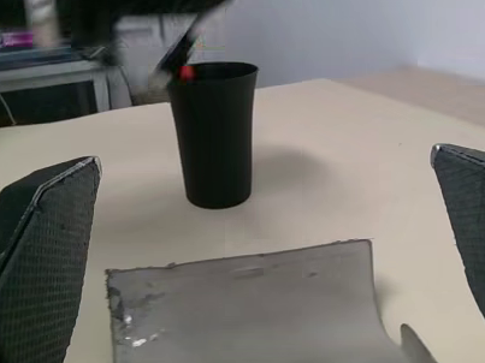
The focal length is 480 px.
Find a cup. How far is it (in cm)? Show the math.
Position in the image: (223, 172)
Edge pixels: (177, 135), (252, 135)
Size in pixels = 252 - 177 = 75 px
True size: about 6.3 cm
Distance = focal length * true size / size in pixels = 480 * 6.3 / 75 = 40.3 cm
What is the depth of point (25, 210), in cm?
7.0
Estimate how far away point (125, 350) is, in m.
0.246
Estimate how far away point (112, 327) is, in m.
0.251
